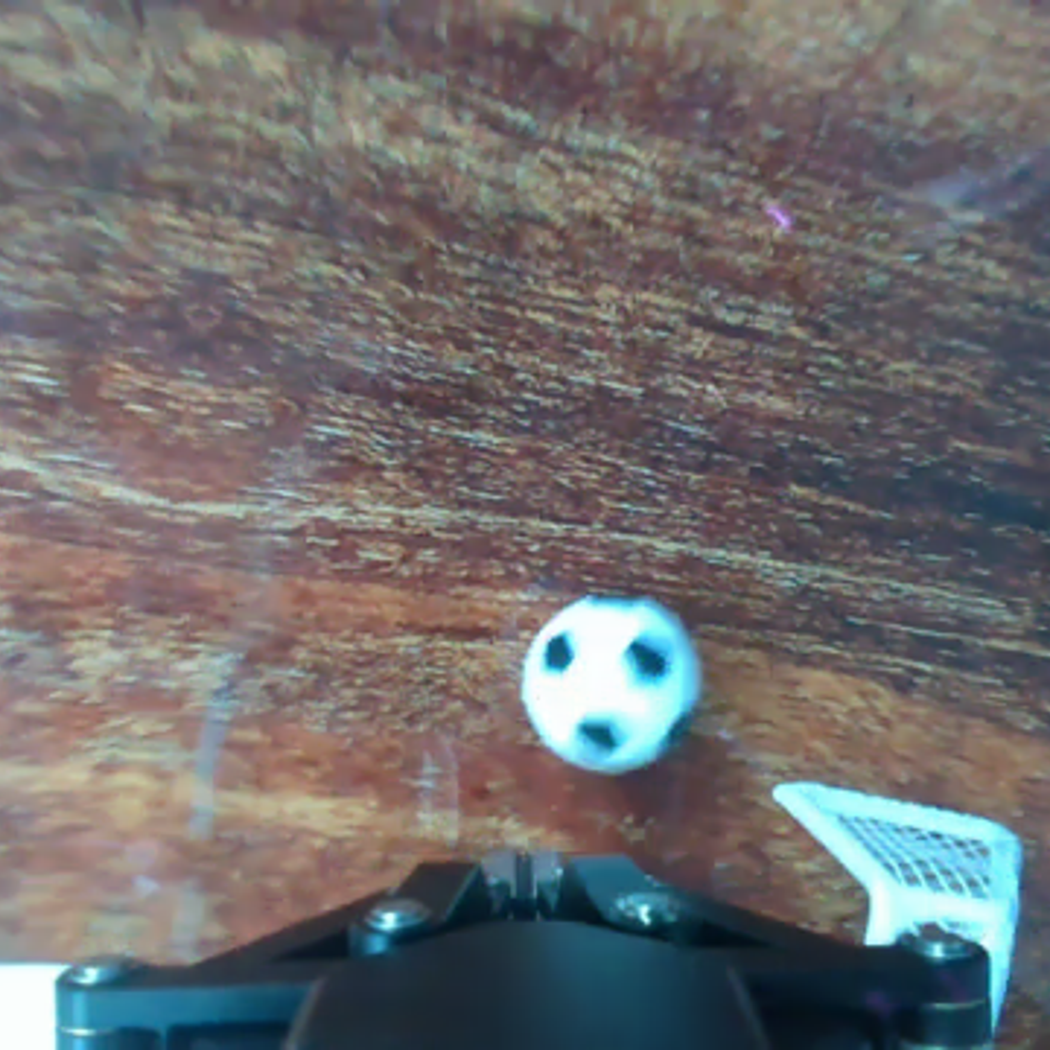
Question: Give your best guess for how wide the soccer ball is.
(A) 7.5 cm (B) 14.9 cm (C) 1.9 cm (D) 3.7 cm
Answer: D

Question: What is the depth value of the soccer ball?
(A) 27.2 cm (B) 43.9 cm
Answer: A

